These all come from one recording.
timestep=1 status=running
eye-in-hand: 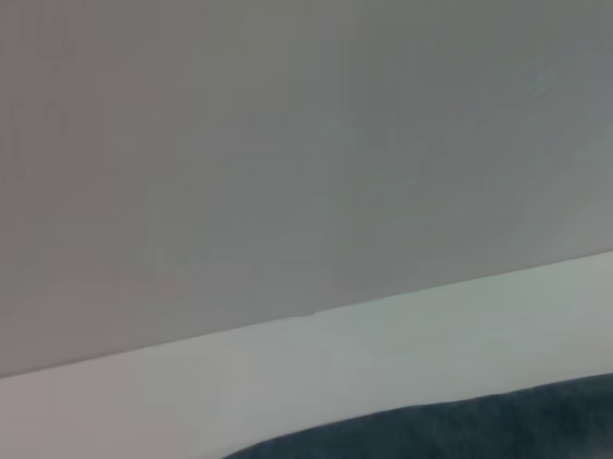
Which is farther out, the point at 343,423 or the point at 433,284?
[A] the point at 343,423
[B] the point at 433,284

B

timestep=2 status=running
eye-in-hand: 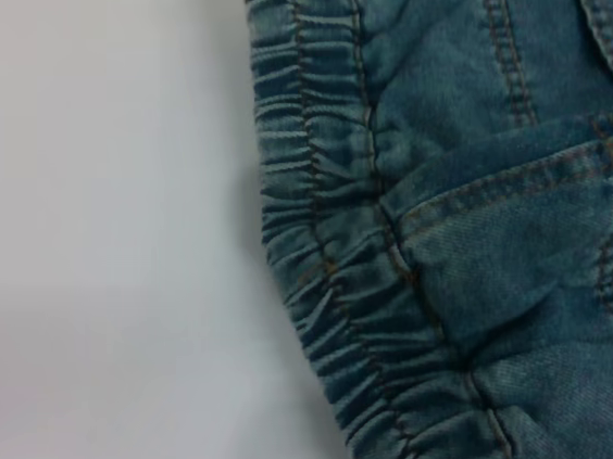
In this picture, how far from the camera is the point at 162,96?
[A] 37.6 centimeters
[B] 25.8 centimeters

B

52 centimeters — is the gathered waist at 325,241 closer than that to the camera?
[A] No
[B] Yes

B

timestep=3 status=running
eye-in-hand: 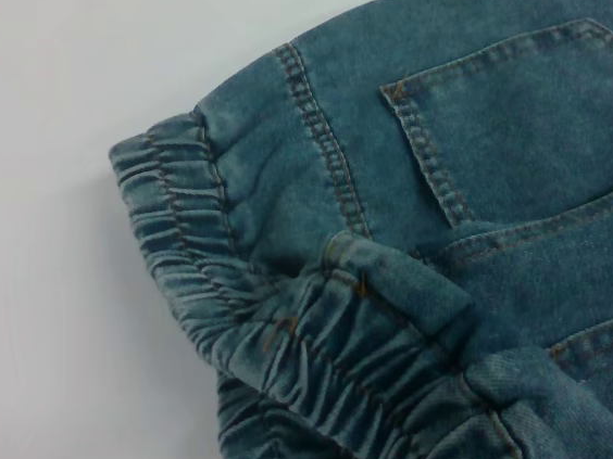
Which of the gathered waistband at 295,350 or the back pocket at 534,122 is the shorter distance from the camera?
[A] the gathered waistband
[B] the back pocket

A

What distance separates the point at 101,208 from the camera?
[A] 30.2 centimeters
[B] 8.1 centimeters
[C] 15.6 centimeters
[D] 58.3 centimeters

A

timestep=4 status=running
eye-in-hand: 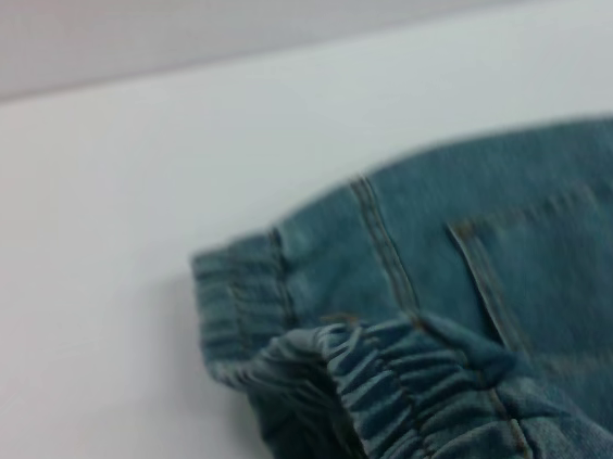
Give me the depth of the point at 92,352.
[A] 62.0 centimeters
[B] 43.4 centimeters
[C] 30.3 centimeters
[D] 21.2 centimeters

C

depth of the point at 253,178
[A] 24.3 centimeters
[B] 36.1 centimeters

B

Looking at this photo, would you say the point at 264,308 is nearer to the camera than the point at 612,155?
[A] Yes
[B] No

A

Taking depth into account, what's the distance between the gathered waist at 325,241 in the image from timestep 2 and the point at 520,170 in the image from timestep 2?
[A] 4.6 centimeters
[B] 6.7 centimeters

B

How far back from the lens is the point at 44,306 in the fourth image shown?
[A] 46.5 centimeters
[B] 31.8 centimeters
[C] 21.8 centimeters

B

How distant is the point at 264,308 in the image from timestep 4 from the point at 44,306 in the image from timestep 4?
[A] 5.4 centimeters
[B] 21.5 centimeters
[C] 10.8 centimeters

C

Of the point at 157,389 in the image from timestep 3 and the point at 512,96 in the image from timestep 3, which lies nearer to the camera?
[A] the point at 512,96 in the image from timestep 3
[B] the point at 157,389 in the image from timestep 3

B

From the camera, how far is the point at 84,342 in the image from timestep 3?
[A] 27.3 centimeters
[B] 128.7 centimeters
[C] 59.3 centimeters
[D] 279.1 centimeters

A

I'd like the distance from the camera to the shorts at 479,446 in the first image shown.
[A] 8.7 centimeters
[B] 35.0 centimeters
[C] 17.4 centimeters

B

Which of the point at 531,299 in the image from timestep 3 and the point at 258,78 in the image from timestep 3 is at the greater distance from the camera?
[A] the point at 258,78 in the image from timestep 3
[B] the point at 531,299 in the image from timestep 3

A

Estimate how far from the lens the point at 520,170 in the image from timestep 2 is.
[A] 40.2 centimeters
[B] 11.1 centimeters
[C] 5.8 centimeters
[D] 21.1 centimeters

D

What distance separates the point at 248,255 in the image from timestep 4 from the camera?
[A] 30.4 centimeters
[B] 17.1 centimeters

A

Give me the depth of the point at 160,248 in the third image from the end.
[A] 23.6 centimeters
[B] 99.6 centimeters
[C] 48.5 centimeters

A

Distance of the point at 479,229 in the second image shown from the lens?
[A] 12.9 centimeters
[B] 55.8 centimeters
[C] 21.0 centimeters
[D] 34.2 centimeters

C

